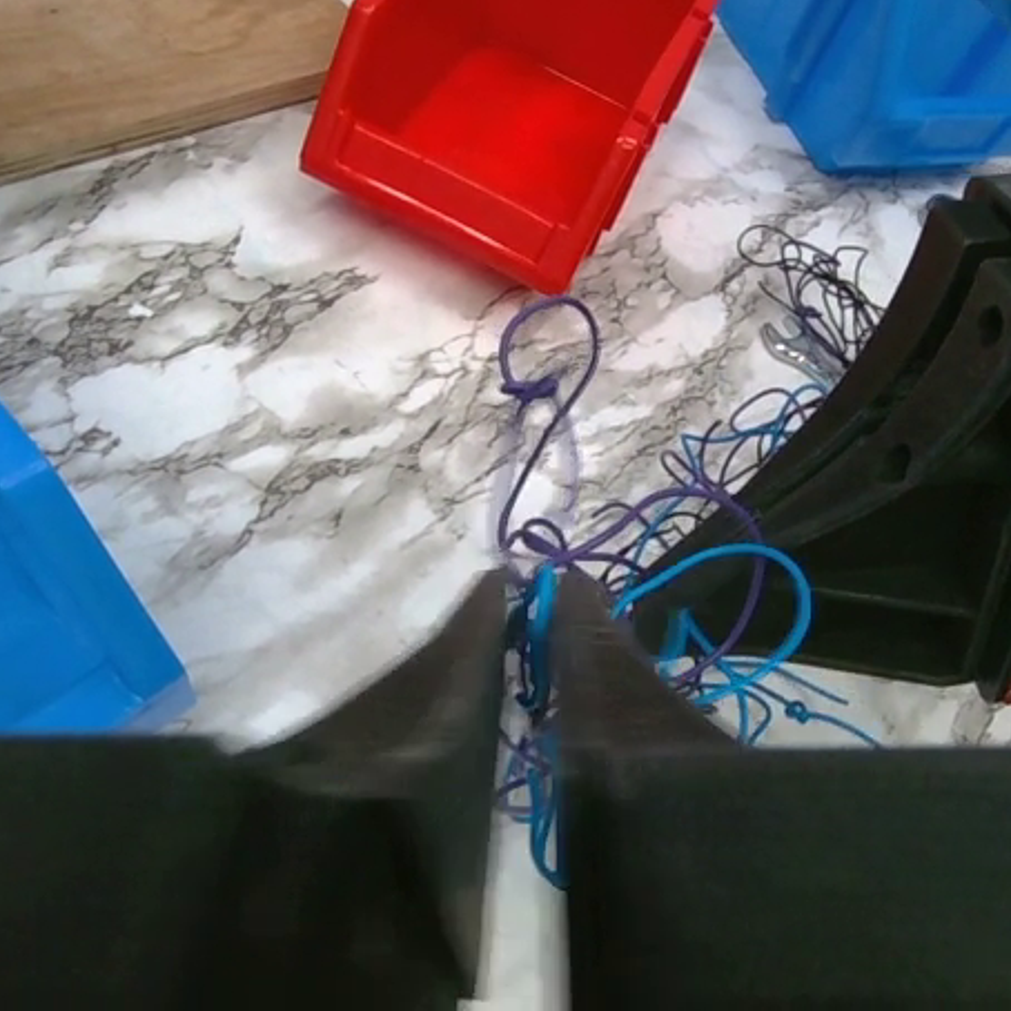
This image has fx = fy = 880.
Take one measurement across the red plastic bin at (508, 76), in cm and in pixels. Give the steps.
True span ≈ 12.3 cm
Edge pixels: (357, 0), (648, 146)
Span in pixels = sqrt((648 - 357)^2 + (146 - 0)^2) = 326 px
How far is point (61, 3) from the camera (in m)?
0.372
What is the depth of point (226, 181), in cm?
36.8
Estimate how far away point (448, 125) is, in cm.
41.7
